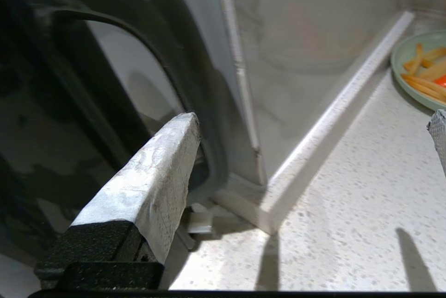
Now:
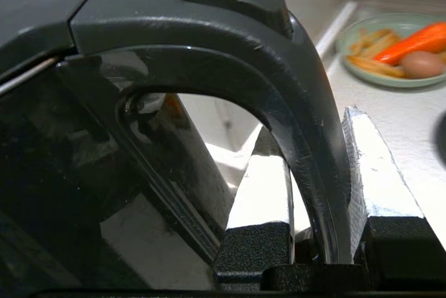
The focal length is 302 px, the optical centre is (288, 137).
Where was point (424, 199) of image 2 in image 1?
out of view
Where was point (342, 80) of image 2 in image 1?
[394, 104]
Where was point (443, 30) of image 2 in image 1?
out of view
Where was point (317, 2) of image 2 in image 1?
[379, 5]
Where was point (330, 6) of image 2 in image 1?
[389, 13]
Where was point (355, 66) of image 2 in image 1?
[413, 89]
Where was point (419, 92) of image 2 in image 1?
out of view
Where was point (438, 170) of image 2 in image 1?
out of view
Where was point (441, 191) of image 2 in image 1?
out of view
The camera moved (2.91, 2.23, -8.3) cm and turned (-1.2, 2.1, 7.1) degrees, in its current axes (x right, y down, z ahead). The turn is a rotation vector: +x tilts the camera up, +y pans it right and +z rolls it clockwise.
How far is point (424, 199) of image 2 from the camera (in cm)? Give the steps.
In image 1: out of view, so can't triangulate
Estimated depth ~ 31.7 cm
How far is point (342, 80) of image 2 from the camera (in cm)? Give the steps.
In image 1: (394, 104)
Lens distortion: small
With the camera's turn undone = (394, 104) rotated by (1.2, -2.1, -7.1) degrees = (377, 86)
Parallax in x = 377 - 342 = 35 px
Pixels from centre = 377 - 288 = 89 px
Depth = (focal length * move right - pixels from centre * move ahead) / parallax = (302 * 2.91 - 89 * (-8.3)) / 35 = (878.82 - (-738.7)) / 35 = 1617.52 / 35 = 46.2 cm
